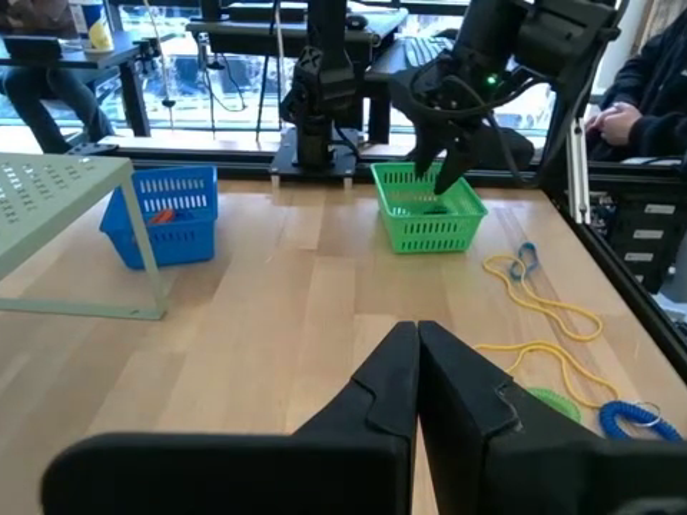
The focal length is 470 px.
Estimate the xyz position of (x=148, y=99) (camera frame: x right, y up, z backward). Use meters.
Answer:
(-0.966, 0.785, -2.355)

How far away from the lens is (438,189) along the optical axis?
0.561 meters

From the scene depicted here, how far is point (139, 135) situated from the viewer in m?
2.261

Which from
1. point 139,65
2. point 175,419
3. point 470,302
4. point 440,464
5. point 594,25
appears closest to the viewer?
point 440,464

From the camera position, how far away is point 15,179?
339mm

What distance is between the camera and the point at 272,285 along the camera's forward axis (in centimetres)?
49.3

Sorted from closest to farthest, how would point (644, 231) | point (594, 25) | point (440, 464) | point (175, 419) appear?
point (440, 464)
point (175, 419)
point (594, 25)
point (644, 231)

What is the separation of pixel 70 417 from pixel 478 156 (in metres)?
0.421

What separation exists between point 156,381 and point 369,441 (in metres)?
0.390

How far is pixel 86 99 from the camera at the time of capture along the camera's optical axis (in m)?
2.465

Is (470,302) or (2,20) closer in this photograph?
(470,302)

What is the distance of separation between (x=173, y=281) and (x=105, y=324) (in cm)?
8.1

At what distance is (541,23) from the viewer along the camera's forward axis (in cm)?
40.2

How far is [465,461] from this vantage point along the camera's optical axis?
2.62 inches

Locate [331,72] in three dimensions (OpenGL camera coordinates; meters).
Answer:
(-0.015, 0.244, -0.614)

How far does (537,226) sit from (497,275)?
0.144m

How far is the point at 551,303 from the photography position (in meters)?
0.465

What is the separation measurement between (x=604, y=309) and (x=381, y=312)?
0.231m

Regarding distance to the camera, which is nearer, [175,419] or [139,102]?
[175,419]

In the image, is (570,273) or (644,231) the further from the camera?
(644,231)

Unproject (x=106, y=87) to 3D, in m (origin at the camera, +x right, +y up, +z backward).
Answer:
(-1.263, 0.907, -2.548)

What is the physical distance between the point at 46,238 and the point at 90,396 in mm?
149

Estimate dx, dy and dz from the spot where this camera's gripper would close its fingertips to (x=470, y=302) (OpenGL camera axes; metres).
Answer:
(0.114, -0.026, -0.360)

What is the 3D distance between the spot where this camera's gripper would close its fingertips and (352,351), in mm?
310

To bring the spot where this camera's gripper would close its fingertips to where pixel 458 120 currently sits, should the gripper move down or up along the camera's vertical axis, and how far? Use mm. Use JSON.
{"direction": "up", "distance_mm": 156}

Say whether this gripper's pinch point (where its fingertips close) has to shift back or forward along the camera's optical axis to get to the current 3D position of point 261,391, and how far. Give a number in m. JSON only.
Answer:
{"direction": "forward", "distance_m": 0.266}

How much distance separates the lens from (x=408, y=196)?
25.21 inches
